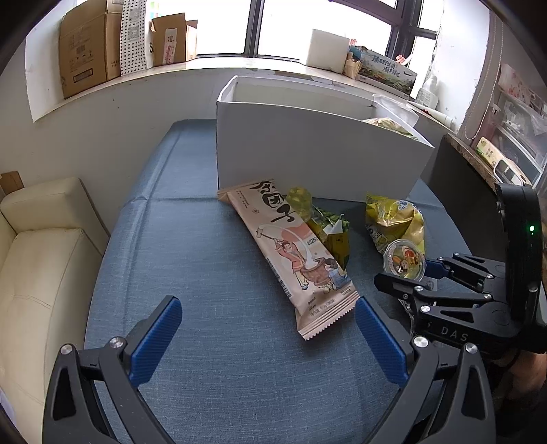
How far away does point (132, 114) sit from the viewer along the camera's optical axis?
0.374 metres

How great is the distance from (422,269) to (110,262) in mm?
324

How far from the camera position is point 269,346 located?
15.6cm

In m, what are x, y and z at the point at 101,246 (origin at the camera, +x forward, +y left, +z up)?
(0.635, 0.670, -0.038)

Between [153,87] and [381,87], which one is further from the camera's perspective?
[381,87]

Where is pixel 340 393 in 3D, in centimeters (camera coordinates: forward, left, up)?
(13.3, -5.9, -13.1)

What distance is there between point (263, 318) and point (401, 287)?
0.400 feet

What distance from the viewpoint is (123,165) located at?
478 millimetres

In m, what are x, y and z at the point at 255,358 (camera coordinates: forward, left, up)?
(0.149, 0.011, -0.098)

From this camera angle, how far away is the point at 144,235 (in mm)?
207

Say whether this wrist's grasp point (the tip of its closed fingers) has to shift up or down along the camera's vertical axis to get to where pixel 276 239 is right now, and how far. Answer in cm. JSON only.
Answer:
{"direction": "up", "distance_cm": 3.2}

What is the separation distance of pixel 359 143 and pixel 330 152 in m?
0.037

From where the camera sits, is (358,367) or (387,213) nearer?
(358,367)

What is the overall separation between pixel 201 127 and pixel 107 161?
1.098ft

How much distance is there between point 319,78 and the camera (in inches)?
14.98

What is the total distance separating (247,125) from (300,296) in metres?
0.171

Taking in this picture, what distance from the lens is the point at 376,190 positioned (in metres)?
0.270

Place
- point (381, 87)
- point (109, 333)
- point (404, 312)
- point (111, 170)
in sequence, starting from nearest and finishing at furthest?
1. point (109, 333)
2. point (404, 312)
3. point (111, 170)
4. point (381, 87)

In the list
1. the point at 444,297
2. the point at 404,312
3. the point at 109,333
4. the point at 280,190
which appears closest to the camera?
the point at 444,297

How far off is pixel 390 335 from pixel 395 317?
0.143 metres

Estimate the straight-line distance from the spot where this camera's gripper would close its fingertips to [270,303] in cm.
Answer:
5.6

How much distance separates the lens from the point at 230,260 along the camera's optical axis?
0.667ft

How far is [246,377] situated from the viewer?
0.451ft

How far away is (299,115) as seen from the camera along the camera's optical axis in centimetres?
18.6

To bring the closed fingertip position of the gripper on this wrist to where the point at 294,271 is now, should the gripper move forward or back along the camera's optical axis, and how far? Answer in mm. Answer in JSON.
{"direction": "forward", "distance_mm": 49}

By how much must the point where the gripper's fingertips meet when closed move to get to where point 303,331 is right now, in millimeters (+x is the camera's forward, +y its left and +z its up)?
(23, -27, -40)
